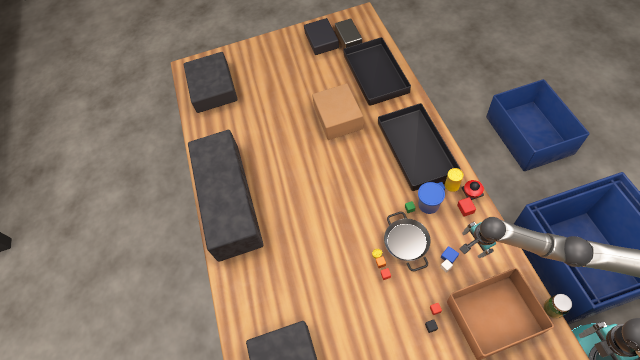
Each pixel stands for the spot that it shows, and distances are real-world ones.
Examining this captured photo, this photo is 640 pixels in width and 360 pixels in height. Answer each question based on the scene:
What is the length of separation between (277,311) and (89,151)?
90.03 inches

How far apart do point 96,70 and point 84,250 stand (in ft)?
5.49

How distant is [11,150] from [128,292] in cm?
164.8

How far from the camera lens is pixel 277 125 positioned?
2.07 meters

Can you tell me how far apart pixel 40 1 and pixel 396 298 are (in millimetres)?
4586

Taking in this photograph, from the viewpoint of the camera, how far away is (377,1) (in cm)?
365.3

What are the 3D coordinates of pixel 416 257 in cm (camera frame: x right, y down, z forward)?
(37.6, 30.2, 165.4)

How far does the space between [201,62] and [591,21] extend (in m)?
2.96

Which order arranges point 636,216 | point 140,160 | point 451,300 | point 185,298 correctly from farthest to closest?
point 140,160, point 185,298, point 636,216, point 451,300

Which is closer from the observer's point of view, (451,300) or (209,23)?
(451,300)

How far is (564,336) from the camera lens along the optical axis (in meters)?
1.46

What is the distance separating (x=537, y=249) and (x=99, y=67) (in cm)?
363.3

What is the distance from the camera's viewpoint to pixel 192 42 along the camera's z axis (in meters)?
3.64

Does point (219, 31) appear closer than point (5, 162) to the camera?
No

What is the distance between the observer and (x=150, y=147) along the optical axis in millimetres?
3097

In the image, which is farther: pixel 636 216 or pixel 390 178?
pixel 636 216

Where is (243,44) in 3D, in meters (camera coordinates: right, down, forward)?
(-0.432, -0.765, 2.397)

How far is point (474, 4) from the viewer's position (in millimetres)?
3502

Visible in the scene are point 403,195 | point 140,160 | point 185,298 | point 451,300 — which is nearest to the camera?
point 451,300

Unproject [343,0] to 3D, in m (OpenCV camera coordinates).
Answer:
(0.205, -1.567, 3.709)

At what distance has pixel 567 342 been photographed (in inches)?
57.07

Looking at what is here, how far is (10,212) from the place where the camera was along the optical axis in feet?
9.63

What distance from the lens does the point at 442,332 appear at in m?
1.51
